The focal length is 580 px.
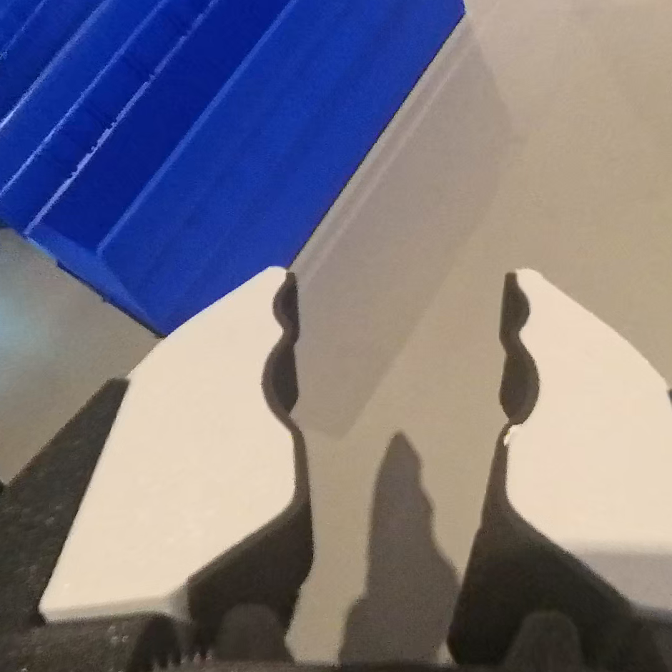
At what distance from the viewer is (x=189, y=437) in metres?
0.085

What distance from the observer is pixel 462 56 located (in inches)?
13.80

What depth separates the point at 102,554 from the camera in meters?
0.070

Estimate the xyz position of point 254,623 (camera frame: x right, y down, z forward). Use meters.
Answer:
(-0.008, 0.029, 0.061)

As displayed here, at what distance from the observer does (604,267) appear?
0.237 metres

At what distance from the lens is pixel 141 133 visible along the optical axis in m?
0.451

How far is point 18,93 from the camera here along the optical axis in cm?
49.1

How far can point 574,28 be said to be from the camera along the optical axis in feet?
1.014

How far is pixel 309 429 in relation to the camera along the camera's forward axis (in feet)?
0.935

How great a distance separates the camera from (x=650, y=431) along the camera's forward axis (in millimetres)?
79
